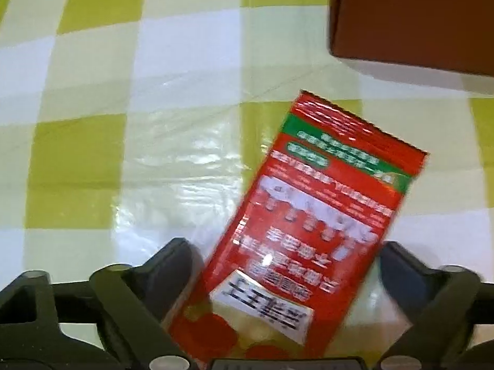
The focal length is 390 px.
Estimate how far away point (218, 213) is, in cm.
16.1
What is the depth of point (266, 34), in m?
0.19
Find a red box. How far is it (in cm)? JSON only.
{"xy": [412, 9], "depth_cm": 14.2}
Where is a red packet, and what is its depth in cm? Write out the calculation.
Pixel: (278, 284)
Edges: (235, 214), (360, 284)
Size in the image = √((360 − 235)² + (284 − 214)²) = 143 px
Physical size ≈ 5.6 cm
Depth = focal length × physical size / size in the image = 390 × 5.6 / 143 = 15.3 cm
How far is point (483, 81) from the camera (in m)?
0.18
